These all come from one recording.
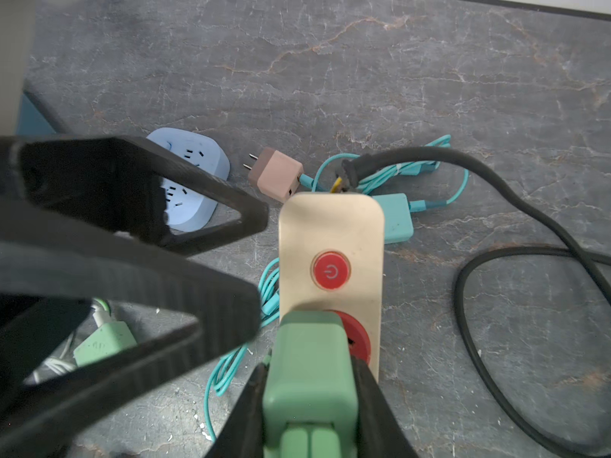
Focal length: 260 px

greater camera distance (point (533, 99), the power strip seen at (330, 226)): point (533, 99)
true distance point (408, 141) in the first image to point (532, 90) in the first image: 5.8 inches
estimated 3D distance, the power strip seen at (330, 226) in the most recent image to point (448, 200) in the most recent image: 7.4 inches
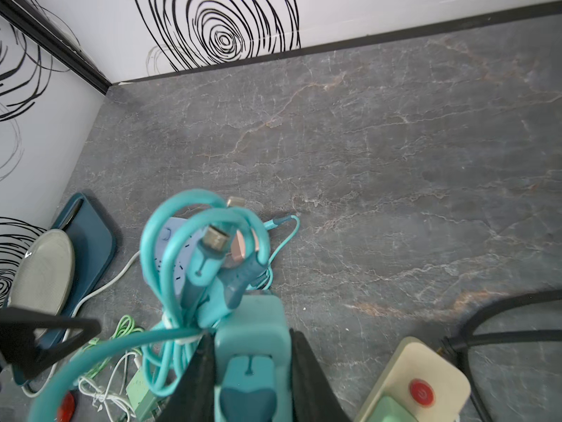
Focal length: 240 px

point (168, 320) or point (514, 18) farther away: point (514, 18)
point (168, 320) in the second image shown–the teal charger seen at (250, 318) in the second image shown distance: 1.2 inches
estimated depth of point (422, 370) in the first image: 8.7 inches
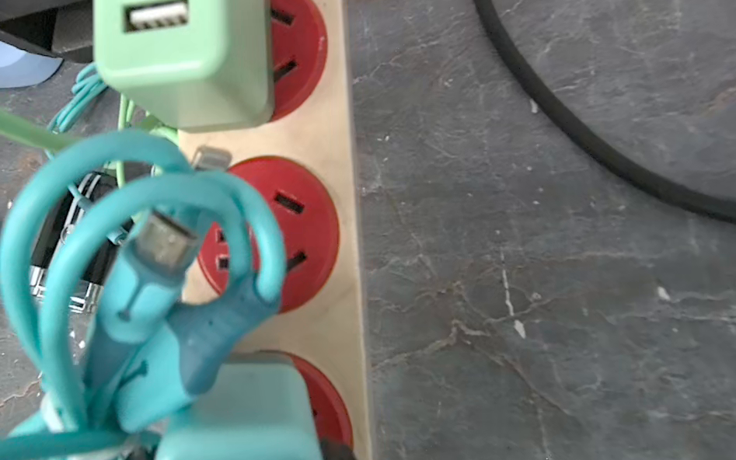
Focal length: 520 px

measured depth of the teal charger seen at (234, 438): 3.2 inches
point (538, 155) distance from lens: 9.5 inches
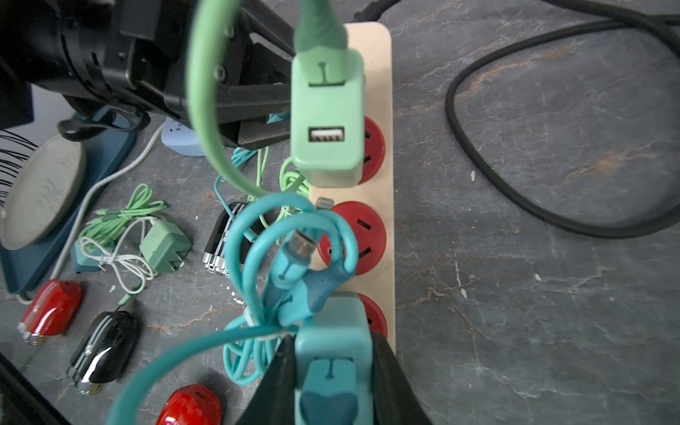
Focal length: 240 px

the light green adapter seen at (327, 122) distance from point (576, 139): 8.5 inches
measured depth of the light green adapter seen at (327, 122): 3.2 inches
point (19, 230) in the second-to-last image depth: 2.8 inches
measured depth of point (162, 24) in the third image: 3.4 inches
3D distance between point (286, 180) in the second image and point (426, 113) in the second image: 7.0 inches
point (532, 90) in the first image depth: 11.0 inches
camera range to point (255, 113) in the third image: 4.4 inches
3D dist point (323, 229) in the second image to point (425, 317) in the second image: 4.9 inches
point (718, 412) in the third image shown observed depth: 8.4 inches
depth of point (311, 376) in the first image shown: 2.8 inches
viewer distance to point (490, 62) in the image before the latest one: 10.0 inches
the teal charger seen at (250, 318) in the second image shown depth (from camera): 3.3 inches
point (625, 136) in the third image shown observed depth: 9.3 inches
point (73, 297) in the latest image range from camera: 12.3 inches
